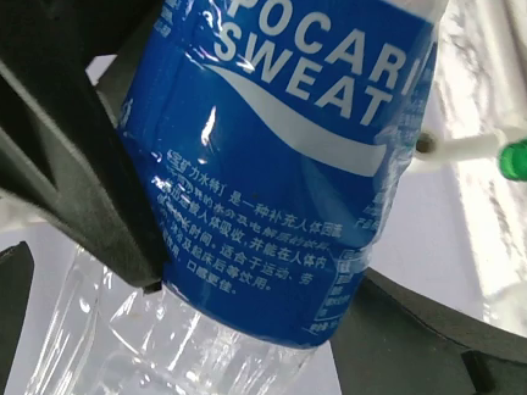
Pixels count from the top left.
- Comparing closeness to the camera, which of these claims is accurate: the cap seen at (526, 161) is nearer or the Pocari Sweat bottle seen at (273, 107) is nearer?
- the Pocari Sweat bottle is nearer
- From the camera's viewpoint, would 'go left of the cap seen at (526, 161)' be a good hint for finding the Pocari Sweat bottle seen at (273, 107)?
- yes
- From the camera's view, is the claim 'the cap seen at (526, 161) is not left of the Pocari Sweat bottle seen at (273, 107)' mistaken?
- no
